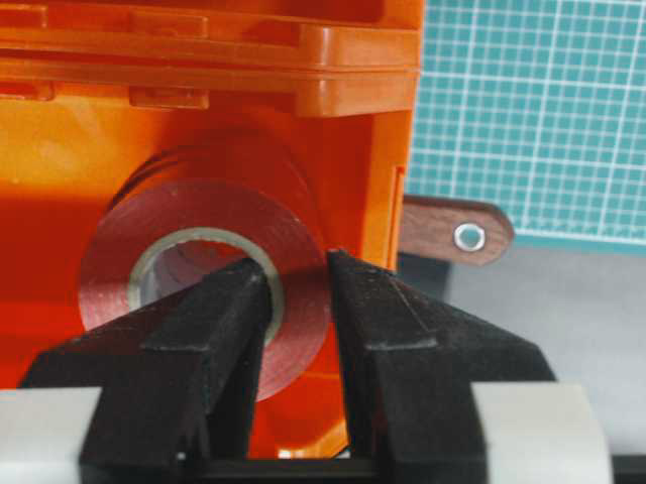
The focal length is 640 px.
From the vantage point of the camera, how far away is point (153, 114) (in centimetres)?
22.6

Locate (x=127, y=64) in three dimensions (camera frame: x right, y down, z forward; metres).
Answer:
(-0.044, -0.042, 0.154)

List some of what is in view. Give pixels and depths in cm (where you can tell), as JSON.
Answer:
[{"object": "orange container rack", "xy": [353, 61], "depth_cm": 15.6}, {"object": "wooden handle", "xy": [454, 232], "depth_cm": 26.8}, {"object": "vinyl tape", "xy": [193, 216]}]

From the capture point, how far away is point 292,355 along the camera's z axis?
0.161 m

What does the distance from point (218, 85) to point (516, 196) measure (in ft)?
1.102

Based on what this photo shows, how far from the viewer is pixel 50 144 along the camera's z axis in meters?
0.238

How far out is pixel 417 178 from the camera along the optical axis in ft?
1.474

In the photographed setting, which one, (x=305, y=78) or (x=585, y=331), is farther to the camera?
(x=585, y=331)

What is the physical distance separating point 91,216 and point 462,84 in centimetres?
27.6

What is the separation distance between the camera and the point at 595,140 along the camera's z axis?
0.428 meters

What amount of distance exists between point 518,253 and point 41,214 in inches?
12.97

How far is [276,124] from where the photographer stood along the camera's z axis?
0.219 meters

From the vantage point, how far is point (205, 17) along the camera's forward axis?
153mm

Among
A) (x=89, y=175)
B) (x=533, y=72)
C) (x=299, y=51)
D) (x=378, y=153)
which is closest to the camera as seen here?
(x=299, y=51)

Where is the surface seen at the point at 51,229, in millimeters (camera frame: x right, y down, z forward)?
(-100, -3, 248)

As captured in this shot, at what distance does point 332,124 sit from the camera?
0.684 ft

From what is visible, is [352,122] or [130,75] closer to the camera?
[130,75]

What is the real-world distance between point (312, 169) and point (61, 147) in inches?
3.79
